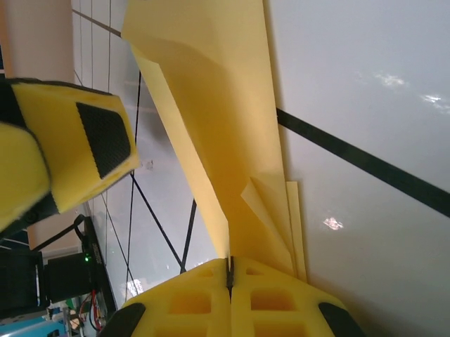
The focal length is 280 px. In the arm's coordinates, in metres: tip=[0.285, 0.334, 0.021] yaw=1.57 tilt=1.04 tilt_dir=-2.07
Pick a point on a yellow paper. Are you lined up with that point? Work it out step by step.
Yellow paper: pixel (208, 45)
Going straight down, the gripper lands at: (254, 266)
Error right in the image ~ -0.013 m
Error up in the image ~ 0.081 m
Image right, in the arm's axes = (cos(yaw), sin(yaw)) = (cos(1.57), sin(1.57)) = (0.001, 1.000)
Image up, in the arm's axes = (-sin(yaw), cos(yaw)) = (-1.000, 0.001)
Move = error right * image right + error up * image up = -0.013 * (0.001, 1.000) + 0.081 * (-1.000, 0.001) = (-0.081, -0.013) m
Goal = tip + move = (0.285, 0.334) + (-0.081, -0.013) = (0.204, 0.321) m
Length of the move = sqrt((-0.081)**2 + (-0.013)**2) = 0.082 m
Lined up (within 0.02 m)? 0.082 >= 0.02, so no
